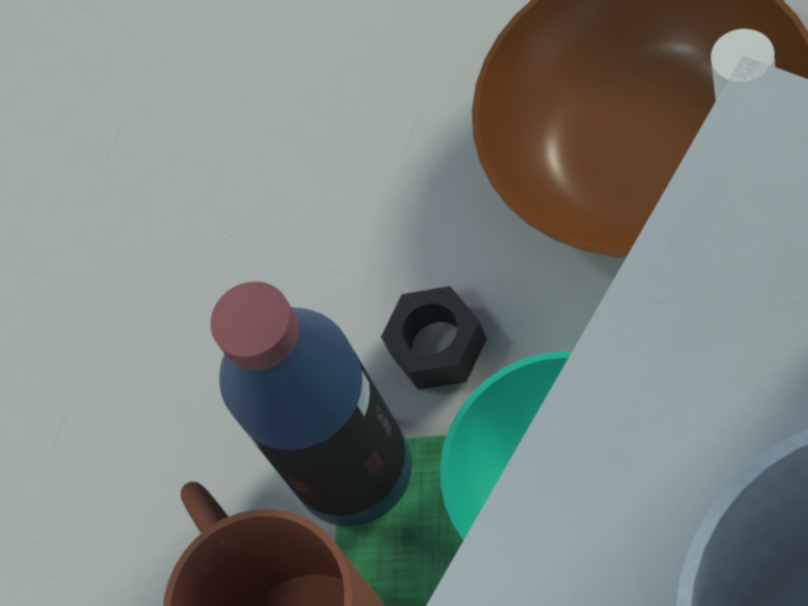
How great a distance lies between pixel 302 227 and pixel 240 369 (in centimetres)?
19.5

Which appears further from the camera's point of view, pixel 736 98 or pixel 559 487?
pixel 736 98

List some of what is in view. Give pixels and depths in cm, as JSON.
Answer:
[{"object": "bottle", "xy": [309, 406], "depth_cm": 69.2}, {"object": "nut", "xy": [423, 315], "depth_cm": 82.2}]

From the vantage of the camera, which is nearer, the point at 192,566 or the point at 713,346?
the point at 713,346

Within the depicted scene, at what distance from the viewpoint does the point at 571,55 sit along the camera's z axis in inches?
33.81

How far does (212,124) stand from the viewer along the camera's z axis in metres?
0.903

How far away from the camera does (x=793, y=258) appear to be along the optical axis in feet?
1.606

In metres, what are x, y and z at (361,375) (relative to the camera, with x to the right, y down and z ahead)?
(-0.017, 0.029, 0.720)

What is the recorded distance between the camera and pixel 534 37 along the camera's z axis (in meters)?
0.850

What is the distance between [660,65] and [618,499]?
1.391 feet

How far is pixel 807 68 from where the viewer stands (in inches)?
31.72

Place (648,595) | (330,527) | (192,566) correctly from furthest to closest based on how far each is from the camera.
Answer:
(330,527)
(192,566)
(648,595)

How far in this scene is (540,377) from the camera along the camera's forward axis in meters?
0.785

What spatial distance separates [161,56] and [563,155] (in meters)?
0.218

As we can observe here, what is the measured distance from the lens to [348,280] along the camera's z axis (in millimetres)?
850

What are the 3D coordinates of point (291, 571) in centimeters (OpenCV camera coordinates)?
(-4.8, 11.4, 78.0)

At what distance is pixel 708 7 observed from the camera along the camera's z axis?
2.770 ft

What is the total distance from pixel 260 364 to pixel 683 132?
269 mm
